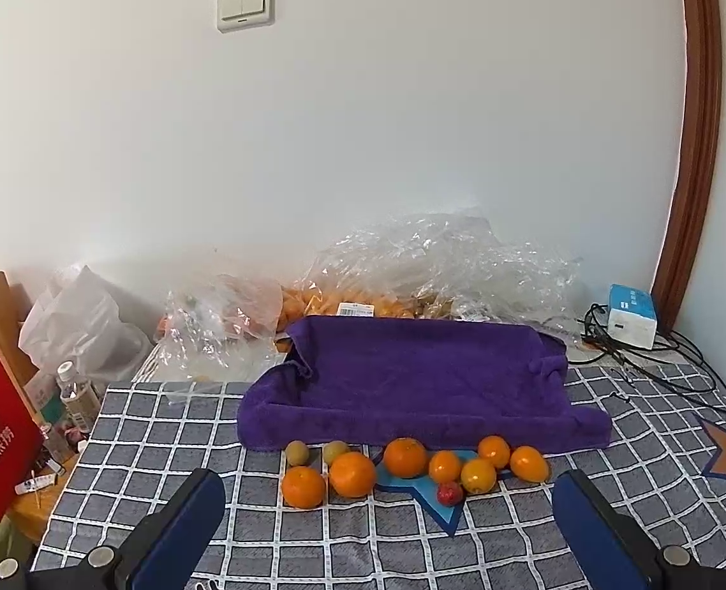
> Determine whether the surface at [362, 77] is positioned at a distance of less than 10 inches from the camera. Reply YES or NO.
NO.
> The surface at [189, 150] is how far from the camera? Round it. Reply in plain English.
About 23 inches from the camera.
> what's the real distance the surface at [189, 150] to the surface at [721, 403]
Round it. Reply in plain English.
Close to 38 inches.
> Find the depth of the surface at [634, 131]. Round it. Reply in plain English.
It's about 22 inches away.
